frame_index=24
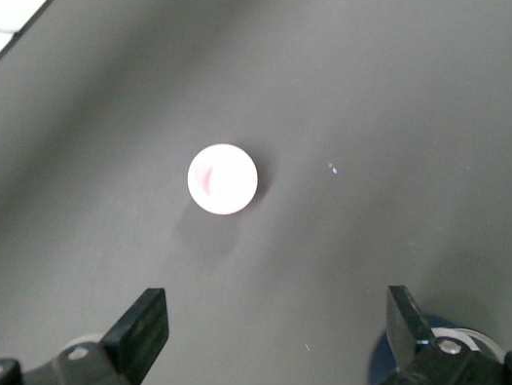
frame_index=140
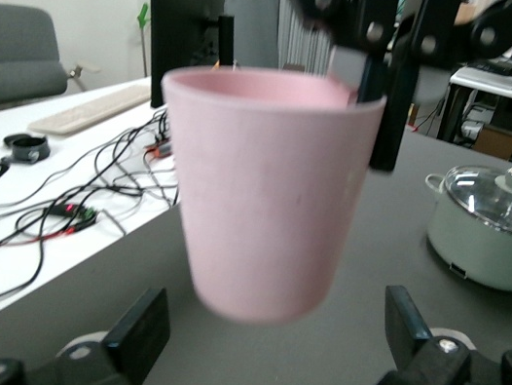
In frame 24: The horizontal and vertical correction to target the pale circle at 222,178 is 3.7 inches left and 0.8 inches up.
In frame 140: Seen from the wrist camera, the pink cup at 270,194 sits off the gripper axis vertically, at 2.3 inches up.
